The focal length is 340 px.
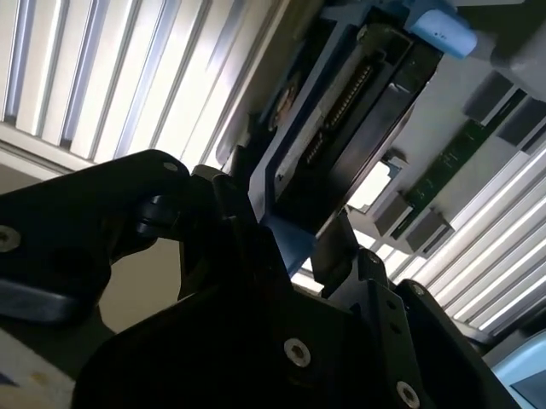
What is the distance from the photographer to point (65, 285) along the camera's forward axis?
2.38 inches

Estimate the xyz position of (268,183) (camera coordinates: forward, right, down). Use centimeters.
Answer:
(12.7, -0.1, -0.7)

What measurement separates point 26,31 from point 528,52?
0.28 m

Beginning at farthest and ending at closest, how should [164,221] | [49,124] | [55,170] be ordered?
[55,170], [49,124], [164,221]

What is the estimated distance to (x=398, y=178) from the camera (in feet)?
0.88

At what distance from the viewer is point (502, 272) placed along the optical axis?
336mm

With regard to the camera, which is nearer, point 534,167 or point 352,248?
point 352,248

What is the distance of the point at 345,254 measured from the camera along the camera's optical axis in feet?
0.41

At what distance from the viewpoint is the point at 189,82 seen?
24.1cm

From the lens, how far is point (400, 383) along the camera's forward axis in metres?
0.07

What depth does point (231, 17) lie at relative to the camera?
8.64 inches

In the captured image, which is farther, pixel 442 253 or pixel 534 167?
pixel 442 253

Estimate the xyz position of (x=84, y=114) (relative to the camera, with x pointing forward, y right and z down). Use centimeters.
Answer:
(25.5, -14.2, -6.7)

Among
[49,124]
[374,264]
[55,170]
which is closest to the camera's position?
[374,264]

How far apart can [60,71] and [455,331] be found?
281 mm

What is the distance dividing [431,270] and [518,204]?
97 mm

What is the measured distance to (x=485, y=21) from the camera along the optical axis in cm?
11.8

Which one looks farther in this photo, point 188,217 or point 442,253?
point 442,253

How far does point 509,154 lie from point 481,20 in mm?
185

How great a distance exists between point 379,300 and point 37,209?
8.7 cm

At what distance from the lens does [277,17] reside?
219 millimetres

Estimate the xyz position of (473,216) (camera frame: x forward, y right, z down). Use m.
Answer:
(0.300, 0.181, 0.013)

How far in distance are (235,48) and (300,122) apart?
0.13m
